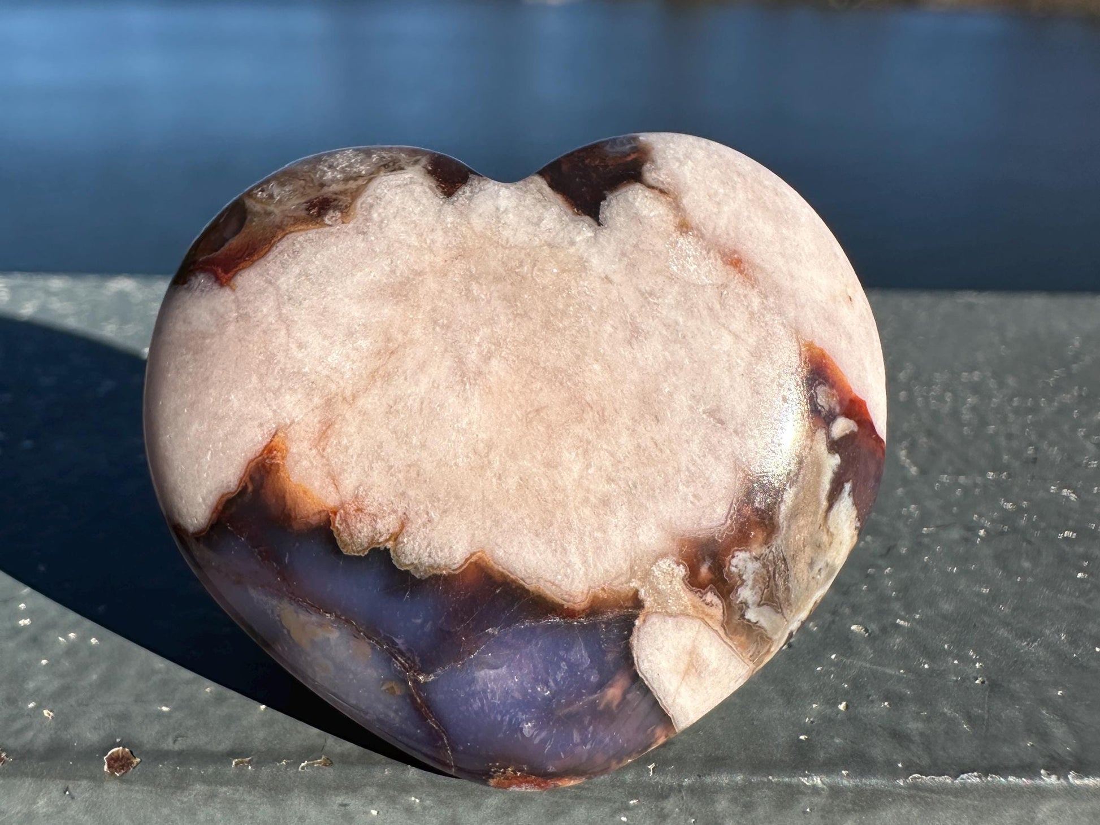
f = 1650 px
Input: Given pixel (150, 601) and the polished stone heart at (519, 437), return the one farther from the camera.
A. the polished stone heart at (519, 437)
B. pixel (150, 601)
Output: B
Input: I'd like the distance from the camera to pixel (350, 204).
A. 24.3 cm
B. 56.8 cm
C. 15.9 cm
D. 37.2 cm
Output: C
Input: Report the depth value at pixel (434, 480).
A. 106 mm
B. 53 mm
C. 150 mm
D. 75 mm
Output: C
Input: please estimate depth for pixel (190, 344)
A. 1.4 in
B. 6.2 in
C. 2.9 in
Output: B
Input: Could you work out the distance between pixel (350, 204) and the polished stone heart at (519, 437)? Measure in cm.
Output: 2.9 cm
